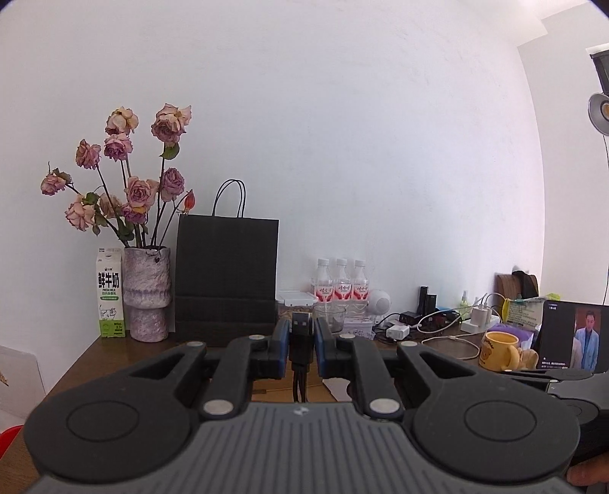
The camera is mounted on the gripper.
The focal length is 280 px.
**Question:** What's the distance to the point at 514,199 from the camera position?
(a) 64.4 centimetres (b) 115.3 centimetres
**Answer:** b

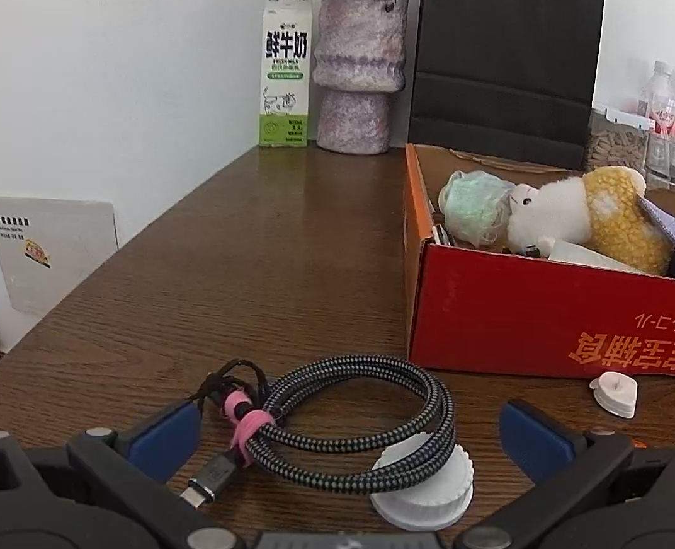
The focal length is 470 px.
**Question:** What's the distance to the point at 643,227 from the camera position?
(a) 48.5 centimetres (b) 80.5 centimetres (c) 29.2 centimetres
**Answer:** c

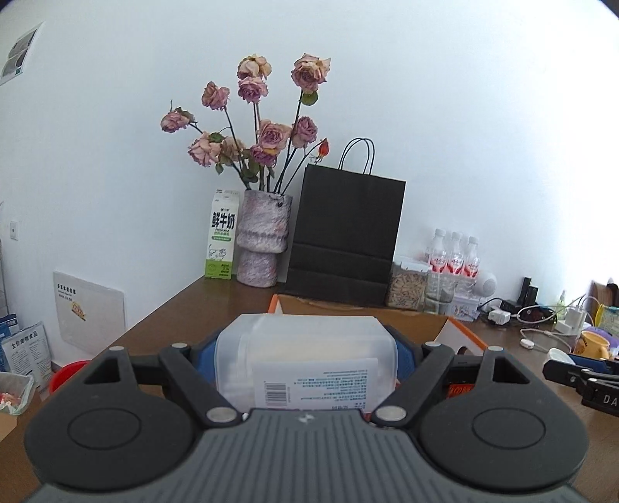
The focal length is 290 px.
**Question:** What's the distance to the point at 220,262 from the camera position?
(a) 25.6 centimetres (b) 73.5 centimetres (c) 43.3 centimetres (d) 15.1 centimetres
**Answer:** b

